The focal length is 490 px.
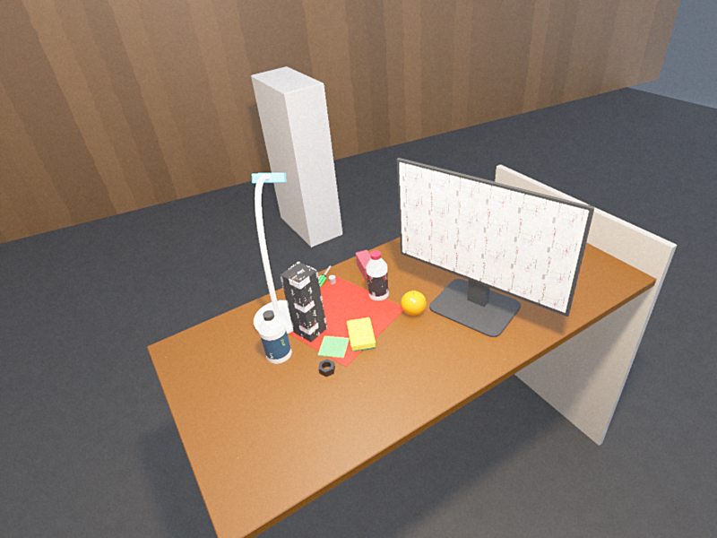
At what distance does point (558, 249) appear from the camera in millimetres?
1128

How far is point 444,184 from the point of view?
1.237 metres

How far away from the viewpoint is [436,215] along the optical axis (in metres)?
1.309

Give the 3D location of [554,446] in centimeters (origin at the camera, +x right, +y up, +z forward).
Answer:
(78.4, -70.9, 195.6)

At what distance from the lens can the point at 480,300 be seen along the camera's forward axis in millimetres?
1386

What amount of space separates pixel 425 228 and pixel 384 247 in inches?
13.31

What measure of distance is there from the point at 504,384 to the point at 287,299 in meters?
1.325

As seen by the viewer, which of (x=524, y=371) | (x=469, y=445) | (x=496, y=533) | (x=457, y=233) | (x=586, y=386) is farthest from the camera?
(x=524, y=371)

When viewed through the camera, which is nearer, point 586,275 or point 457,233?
point 457,233

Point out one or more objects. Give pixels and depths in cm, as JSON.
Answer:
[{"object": "bottle", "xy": [274, 338], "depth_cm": 124.6}, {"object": "tile", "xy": [333, 347], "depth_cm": 132.4}, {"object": "sponge", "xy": [361, 334], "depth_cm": 132.1}, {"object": "nut", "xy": [328, 370], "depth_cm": 123.9}]

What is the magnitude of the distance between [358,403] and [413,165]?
61.6 cm

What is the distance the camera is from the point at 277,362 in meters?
1.299

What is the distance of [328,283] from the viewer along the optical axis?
1.548 meters

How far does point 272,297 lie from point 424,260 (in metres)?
0.452

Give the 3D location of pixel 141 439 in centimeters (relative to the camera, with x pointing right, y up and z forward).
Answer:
(-95.5, -75.1, 214.7)

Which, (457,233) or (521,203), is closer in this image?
(521,203)

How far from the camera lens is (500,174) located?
1832mm

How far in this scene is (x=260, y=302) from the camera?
4.943 feet
